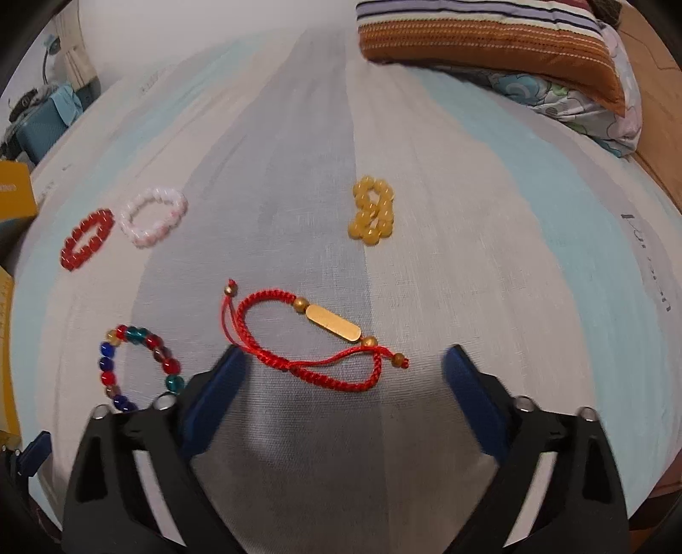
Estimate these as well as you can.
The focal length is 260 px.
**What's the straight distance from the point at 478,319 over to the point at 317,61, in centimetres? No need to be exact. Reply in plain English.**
The real-world distance between the point at 478,319 and the point at 317,61 is approximately 63 centimetres.

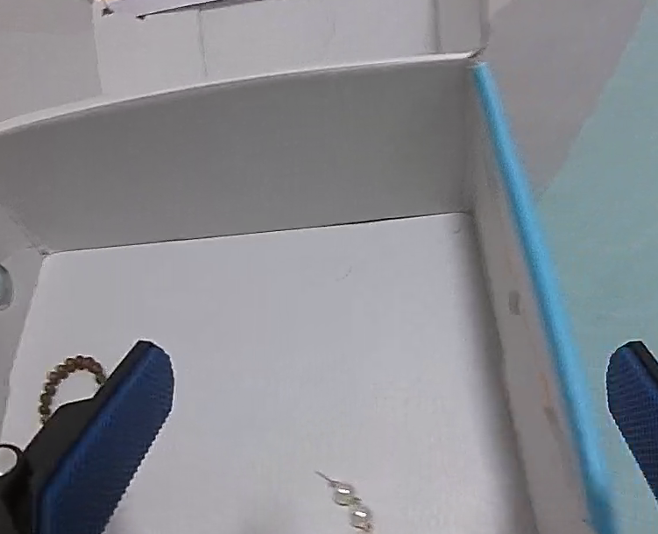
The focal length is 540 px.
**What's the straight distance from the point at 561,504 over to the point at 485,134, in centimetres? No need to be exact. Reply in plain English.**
The real-world distance between the point at 561,504 and the point at 485,134 is approximately 17 centimetres.

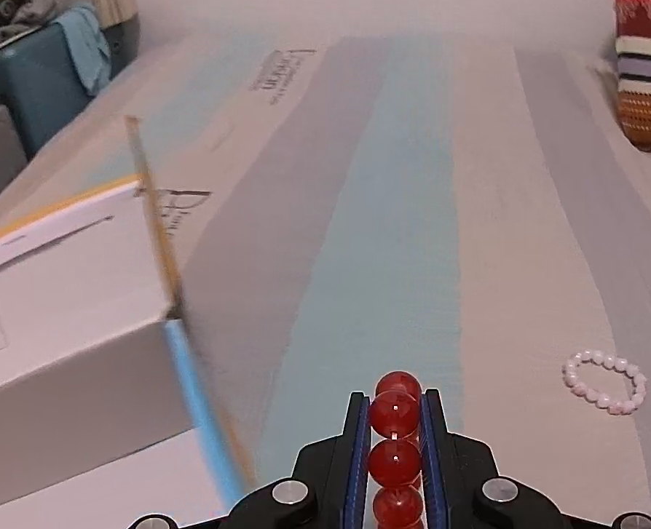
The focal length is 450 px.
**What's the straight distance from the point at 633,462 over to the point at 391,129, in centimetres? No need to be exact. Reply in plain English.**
The real-world distance between the point at 633,462 and the point at 391,129 is approximately 60 centimetres.

